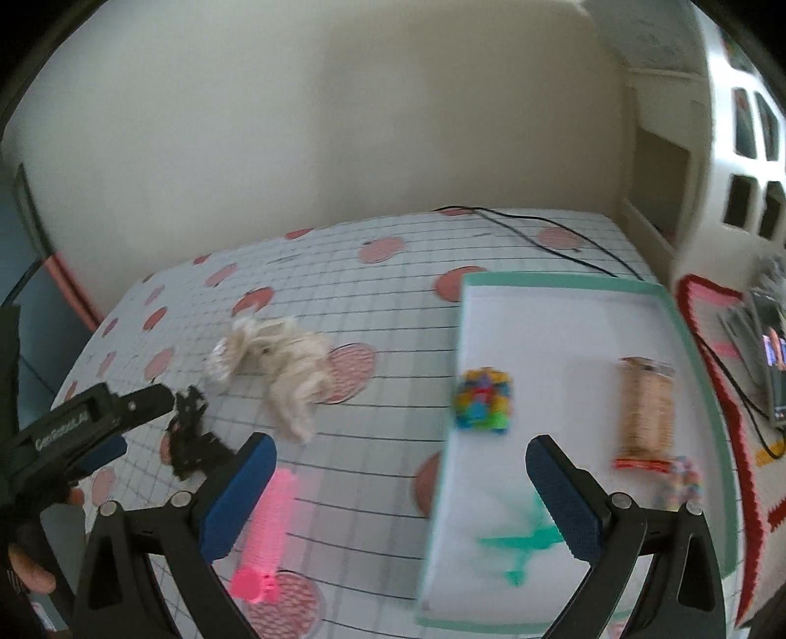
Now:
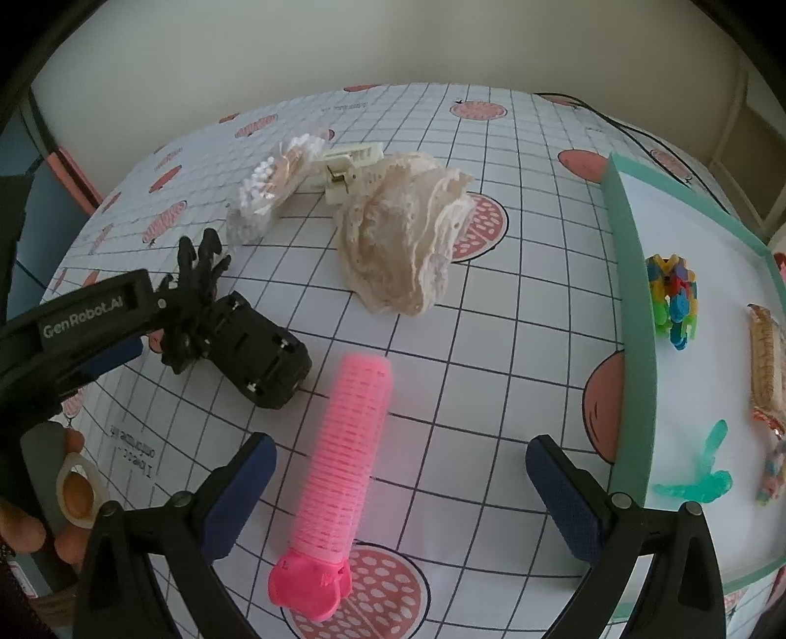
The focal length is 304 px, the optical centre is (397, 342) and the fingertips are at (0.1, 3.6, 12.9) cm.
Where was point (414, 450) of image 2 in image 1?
[308, 517]
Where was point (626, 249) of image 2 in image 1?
[454, 367]
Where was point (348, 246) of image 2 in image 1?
[270, 400]
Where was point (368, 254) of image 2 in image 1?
[278, 409]
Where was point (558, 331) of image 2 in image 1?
[398, 441]
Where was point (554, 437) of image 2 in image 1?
[391, 509]
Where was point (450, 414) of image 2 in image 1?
[327, 497]
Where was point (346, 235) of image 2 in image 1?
[268, 393]
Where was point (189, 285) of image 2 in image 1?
[185, 424]
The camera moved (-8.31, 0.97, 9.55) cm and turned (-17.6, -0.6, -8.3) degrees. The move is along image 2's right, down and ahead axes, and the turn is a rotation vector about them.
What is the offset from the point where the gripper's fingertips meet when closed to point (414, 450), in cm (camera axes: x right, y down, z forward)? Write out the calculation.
In image 1: (308, 517)
Lens distortion: too large to triangulate
Estimated depth ≈ 12.4 cm
Right of the camera ≈ 0.7 cm
Down from the camera ≈ 4.6 cm
Offset = (right, down, depth) − fingertips = (0.7, 4.6, 12.4) − (0.1, 3.6, 12.9) = (0.6, 1.0, -0.5) cm
Between the fingers? yes
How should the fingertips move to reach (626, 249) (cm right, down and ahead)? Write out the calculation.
In image 1: (454, 367)
Lens distortion: too large to triangulate
Estimated depth ≈ 13.5 cm
Right of the camera ≈ 13.4 cm
Down from the camera ≈ -5.4 cm
Offset = (right, down, depth) − fingertips = (13.4, -5.4, 13.5) − (0.1, 3.6, 12.9) = (13.3, -9.0, 0.6) cm
Between the fingers? no
